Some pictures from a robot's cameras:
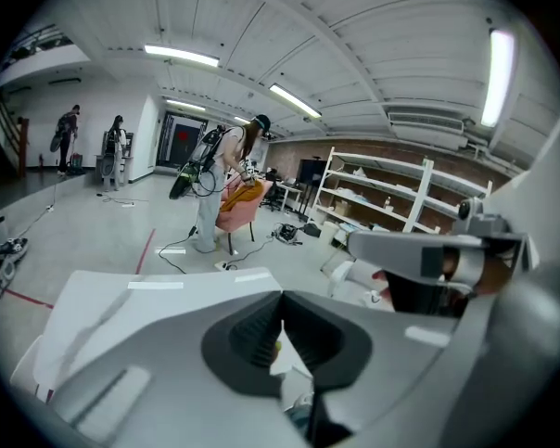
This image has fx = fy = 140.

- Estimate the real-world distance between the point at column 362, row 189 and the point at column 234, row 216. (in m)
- 2.79 m
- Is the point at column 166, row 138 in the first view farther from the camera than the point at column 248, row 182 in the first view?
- Yep
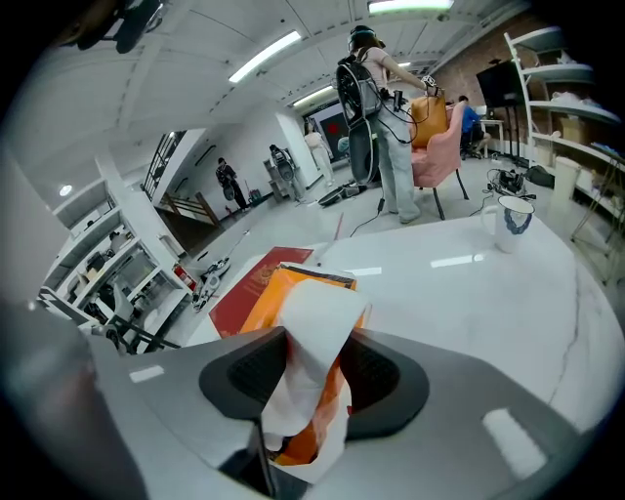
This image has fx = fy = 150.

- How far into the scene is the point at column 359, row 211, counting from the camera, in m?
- 1.56 m
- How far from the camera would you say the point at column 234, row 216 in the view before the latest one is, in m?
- 1.40 m
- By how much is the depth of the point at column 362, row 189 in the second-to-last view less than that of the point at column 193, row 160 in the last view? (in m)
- 0.90 m
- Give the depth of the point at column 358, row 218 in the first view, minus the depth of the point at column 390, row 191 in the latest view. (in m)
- 1.65 m
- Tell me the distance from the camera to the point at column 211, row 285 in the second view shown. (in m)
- 1.44 m
